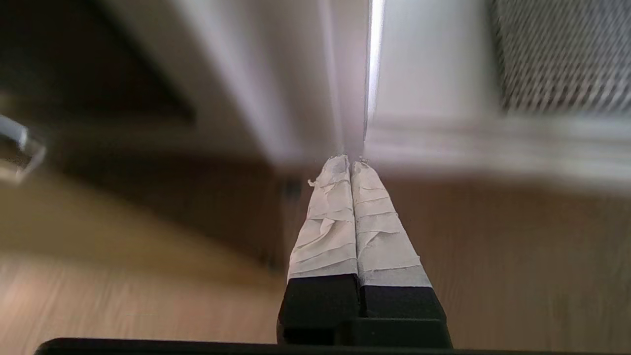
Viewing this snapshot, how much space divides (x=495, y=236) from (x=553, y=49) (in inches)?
15.27

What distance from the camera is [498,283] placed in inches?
25.50

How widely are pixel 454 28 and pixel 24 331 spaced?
1243mm

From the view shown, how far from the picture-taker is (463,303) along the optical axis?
25.25 inches

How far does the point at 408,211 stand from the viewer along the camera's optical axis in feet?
2.386

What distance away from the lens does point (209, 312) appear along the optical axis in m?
0.692

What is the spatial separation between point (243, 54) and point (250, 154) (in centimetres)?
30.5

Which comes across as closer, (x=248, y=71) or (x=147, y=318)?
(x=248, y=71)

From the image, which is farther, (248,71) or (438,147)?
(438,147)

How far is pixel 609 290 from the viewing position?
2.031ft

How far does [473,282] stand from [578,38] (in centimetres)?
51.6

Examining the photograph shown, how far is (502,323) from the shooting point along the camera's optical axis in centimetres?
62.1

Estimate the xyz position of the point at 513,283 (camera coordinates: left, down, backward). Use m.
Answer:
(-0.401, 0.206, -0.644)

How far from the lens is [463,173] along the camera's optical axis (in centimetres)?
70.1

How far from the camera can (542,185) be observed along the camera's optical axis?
0.685 metres

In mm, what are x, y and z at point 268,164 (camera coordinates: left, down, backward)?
(107, -40, -745)

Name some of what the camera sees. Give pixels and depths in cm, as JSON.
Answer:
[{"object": "cushion", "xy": [557, 54], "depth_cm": 61.6}]
